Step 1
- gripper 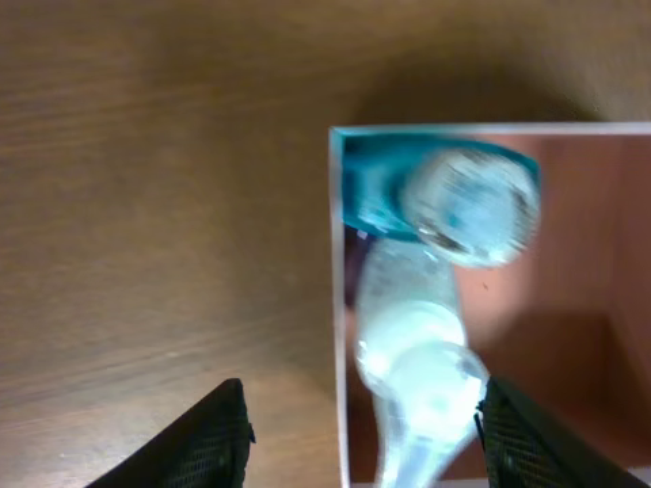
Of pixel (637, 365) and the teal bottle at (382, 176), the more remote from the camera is pixel (637, 365).
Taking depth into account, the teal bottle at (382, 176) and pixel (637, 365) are 24.0 centimeters apart.
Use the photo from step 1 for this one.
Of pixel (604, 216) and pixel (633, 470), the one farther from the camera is pixel (604, 216).
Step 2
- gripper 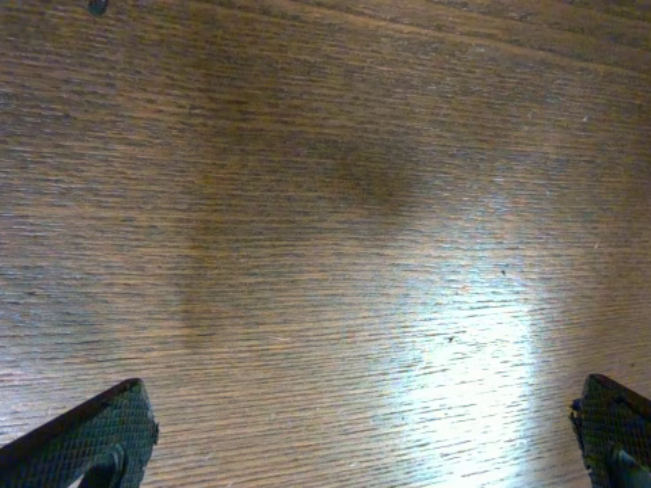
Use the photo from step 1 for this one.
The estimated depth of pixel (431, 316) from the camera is 16.4 centimeters.
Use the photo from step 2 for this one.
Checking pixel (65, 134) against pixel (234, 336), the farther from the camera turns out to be pixel (234, 336).
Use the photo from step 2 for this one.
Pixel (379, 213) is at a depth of 11.6 centimeters.
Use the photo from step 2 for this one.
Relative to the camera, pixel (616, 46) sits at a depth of 11.5 centimeters.
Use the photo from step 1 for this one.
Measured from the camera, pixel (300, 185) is 28.8 centimeters away.
